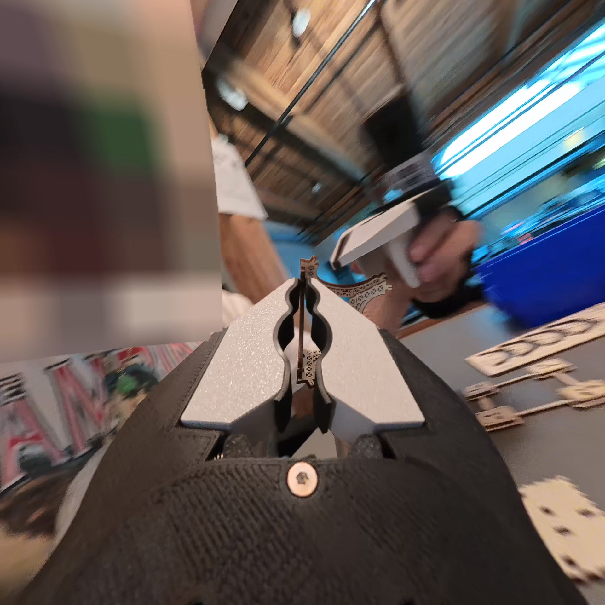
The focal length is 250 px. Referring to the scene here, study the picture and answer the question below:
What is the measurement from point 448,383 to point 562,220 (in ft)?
18.499

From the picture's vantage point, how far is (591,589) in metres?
0.089

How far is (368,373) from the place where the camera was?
0.252 ft

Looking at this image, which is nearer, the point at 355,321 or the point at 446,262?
the point at 355,321

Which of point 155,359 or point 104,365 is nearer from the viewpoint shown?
point 104,365

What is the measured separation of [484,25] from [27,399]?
5.541 metres

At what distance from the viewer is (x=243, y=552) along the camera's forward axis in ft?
0.134

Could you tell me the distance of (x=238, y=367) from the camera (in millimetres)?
78

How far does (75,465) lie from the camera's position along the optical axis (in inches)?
8.80

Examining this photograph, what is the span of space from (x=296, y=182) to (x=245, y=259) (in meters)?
3.952

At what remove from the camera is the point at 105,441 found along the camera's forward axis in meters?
0.249

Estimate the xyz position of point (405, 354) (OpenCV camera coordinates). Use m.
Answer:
(0.034, 0.017, 0.084)

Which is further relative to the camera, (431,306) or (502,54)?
(502,54)

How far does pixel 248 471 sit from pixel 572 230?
0.444m

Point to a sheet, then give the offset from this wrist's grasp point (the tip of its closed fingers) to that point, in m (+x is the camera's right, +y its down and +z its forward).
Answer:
[573,530], offset (0.113, 0.110, -0.046)

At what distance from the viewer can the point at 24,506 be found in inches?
7.61

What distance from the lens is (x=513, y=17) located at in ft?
10.153

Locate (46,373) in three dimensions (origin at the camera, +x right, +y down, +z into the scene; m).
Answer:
(-0.254, 0.071, 0.252)
